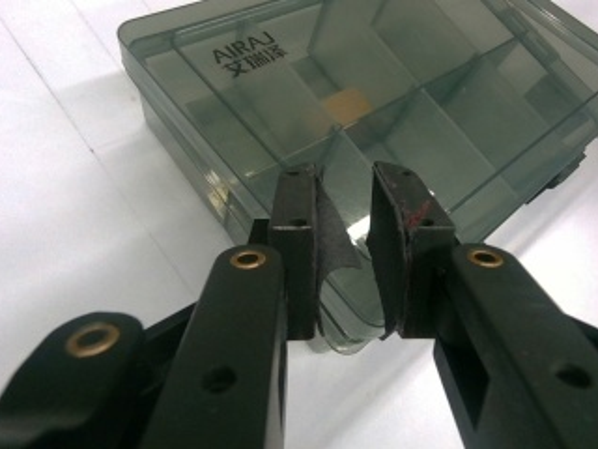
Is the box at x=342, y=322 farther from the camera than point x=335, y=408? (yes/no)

no

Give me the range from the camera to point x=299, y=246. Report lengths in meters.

about 0.084 m

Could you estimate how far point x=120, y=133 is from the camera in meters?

about 0.177 m

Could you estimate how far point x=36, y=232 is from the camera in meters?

about 0.153 m

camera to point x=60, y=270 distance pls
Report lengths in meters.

about 0.150 m

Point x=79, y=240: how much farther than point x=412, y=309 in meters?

about 0.072 m

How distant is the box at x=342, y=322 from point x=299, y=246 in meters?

about 0.036 m

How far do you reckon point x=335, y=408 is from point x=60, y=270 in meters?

about 0.113 m

